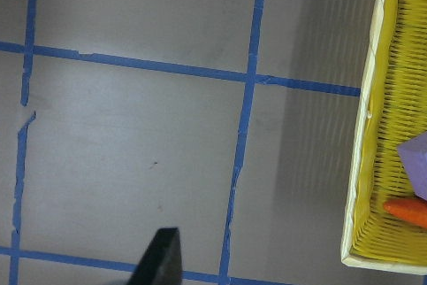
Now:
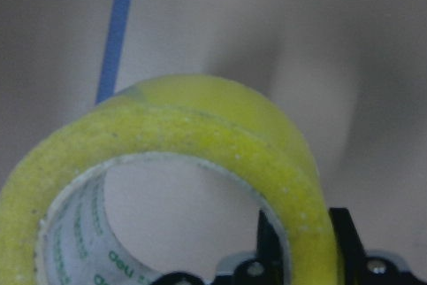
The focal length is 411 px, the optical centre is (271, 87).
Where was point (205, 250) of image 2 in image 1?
[105, 31]
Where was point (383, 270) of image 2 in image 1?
on the gripper
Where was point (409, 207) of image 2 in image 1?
out of view
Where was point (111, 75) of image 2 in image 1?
out of view
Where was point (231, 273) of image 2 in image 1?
on the gripper
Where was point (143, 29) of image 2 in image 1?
out of view
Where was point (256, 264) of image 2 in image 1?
on the gripper
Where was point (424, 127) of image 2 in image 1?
out of view
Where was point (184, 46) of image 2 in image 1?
out of view
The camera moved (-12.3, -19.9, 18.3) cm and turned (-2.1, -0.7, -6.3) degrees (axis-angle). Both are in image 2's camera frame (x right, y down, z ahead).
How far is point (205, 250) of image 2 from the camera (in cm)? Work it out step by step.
Same point in image 1: (105, 31)
Lens distortion: small
Corrected for the turn = (105, 31) rotated by (2.1, 0.7, 6.3) degrees = (118, -2)
Parallax in y = -2 - 250 = -252 px
Pixels from centre = -2 - 87 = -89 px
Depth = (focal length * move down - pixels from centre * move ahead) / parallax = (411 * (-19.9) - (-89) * 18.3) / (-252) = (-8178.9 - (-1628.7)) / (-252) = -6550.2 / (-252) = 26.0 cm
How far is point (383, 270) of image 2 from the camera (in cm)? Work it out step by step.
Same point in image 1: it moves with the camera, so can't triangulate
Depth by eye ~ 11.1 cm
